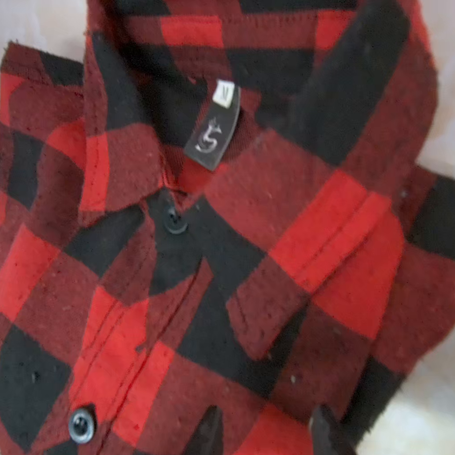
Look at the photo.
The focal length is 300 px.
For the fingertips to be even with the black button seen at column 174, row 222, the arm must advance 5 centimeters.
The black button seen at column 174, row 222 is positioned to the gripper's left.
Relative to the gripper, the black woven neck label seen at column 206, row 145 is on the left.
